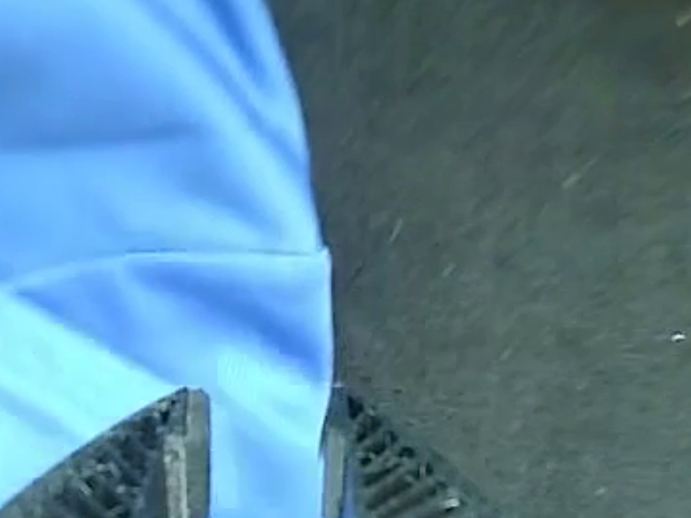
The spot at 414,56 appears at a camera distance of 17 cm.
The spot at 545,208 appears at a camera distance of 18 cm.
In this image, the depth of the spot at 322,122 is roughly 17 cm.
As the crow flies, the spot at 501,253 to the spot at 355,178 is 3 cm.
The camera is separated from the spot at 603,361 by 19 cm.
